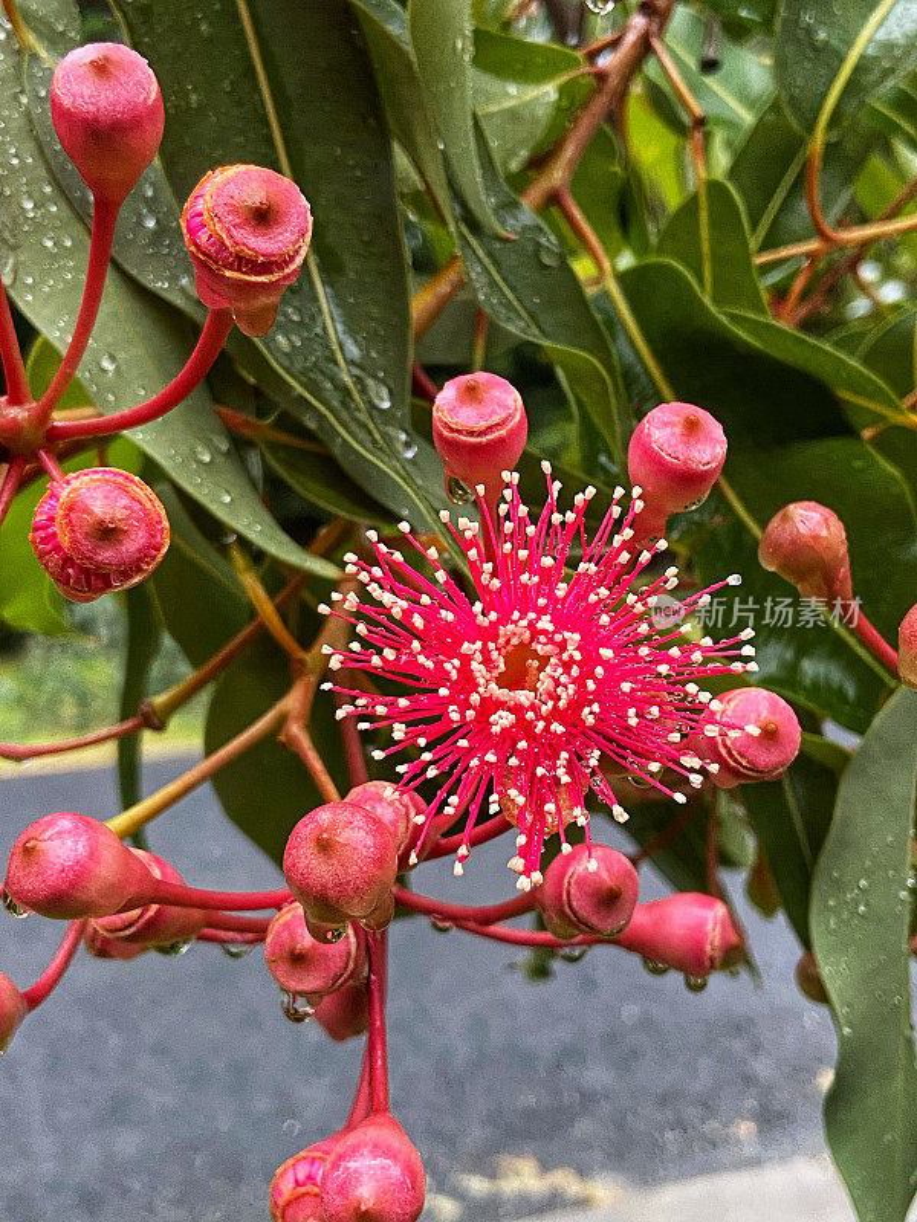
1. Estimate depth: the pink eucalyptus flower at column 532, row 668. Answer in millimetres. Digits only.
185
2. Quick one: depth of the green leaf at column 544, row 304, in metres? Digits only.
0.222
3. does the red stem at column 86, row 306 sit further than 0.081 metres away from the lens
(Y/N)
Y
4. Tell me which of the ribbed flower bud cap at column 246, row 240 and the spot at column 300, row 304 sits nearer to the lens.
ribbed flower bud cap at column 246, row 240
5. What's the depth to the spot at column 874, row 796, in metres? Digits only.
0.211
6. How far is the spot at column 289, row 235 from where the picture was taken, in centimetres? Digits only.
15.8
